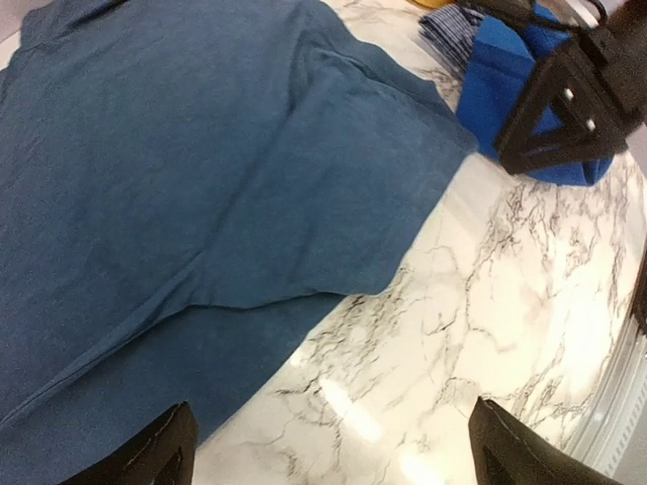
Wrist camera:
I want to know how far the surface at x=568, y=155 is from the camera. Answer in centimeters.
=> I'd estimate 16.5 cm.
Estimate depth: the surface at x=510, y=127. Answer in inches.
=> It's about 7.2 in away.
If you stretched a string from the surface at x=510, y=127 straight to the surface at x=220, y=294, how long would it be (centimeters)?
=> That's roughly 20.6 cm.
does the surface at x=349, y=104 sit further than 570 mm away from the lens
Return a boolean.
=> False
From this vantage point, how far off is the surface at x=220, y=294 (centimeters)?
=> It's 19.9 cm away.
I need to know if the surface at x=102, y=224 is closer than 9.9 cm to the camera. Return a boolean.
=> False
